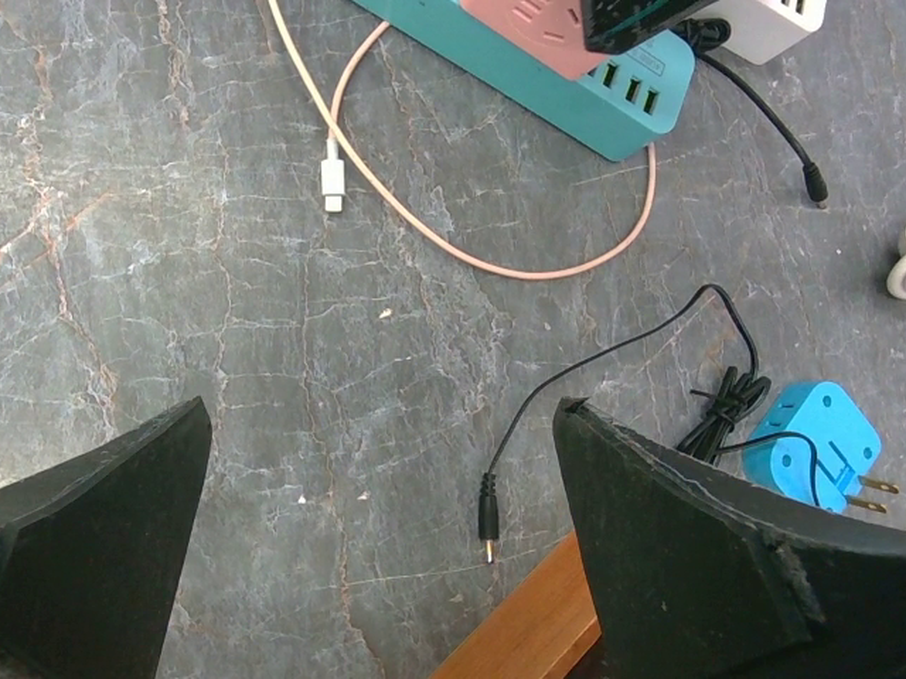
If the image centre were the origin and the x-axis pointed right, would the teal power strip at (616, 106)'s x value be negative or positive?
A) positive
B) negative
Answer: A
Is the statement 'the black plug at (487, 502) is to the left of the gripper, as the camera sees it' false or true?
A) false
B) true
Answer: A
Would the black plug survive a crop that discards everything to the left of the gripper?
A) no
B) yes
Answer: B
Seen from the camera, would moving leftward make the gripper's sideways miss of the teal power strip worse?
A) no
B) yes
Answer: B
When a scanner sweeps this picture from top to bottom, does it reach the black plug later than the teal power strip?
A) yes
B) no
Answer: A
